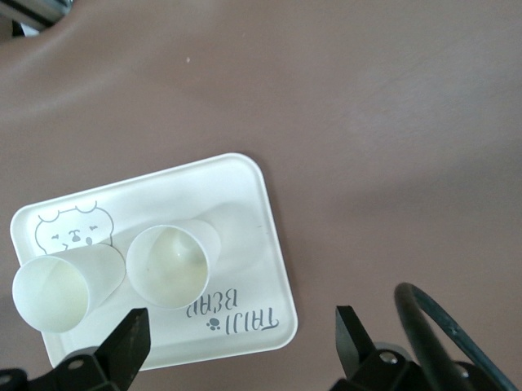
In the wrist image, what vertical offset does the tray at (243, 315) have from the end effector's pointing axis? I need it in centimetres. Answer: down 9.8 cm
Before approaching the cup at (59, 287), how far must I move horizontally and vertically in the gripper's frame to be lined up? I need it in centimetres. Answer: left 20.3 cm, down 5.5 cm
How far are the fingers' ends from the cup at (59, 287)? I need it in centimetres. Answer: about 26.6 cm
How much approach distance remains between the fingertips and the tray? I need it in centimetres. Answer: about 18.5 cm
